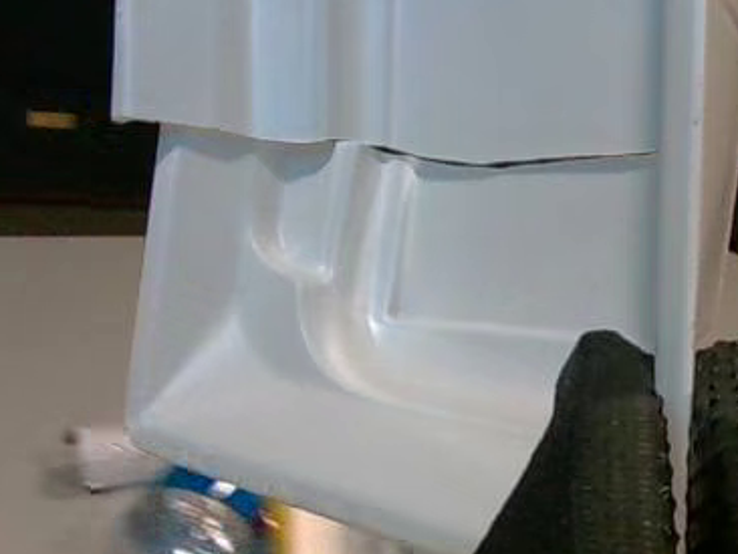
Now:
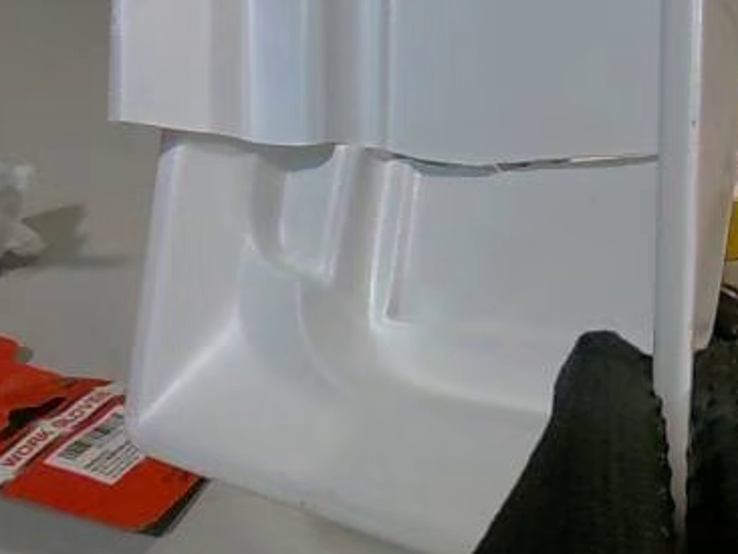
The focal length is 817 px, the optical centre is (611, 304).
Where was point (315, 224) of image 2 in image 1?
moved
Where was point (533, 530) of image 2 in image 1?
on the gripper
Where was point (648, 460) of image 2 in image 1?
on the gripper
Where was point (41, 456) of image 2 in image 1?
out of view
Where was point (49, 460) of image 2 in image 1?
out of view
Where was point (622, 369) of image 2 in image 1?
on the gripper
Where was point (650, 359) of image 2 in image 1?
on the gripper
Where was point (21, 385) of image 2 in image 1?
out of view
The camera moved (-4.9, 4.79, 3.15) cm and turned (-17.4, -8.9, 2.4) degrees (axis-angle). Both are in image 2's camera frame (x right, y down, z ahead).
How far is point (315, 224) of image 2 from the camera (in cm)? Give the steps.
Match in image 1: it moved, so can't triangulate
Estimated depth ≈ 15.7 cm
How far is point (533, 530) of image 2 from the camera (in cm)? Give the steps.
Match in image 1: it moves with the camera, so can't triangulate
Estimated depth ≈ 6.5 cm
